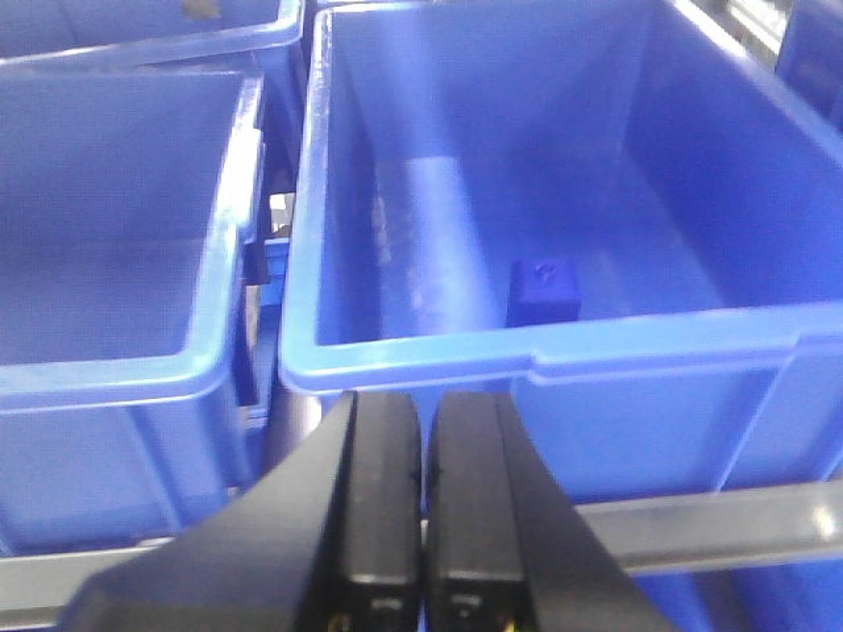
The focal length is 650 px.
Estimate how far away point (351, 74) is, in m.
0.669
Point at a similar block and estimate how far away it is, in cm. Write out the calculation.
Location: (543, 289)
Edge pixels: (509, 295), (579, 292)
Apparent size = √((579 - 509)² + (295 - 292)²) = 70 px
Physical size ≈ 4.9 cm
Depth = focal length · physical size / apparent size = 650 · 4.9 / 70 = 45.5 cm
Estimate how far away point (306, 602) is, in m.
0.062
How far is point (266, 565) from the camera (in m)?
0.066
